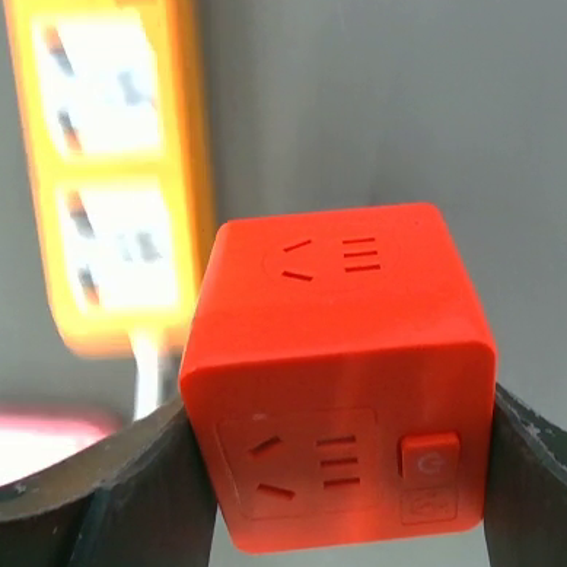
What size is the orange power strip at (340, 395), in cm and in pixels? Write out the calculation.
Actual span: about 7.5 cm
Edge pixels: (321, 213), (356, 541)
Span in pixels = sqrt((356 - 321)^2 + (541 - 213)^2) = 330 px
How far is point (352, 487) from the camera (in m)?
0.117
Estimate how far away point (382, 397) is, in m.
0.105
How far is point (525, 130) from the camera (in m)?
0.212
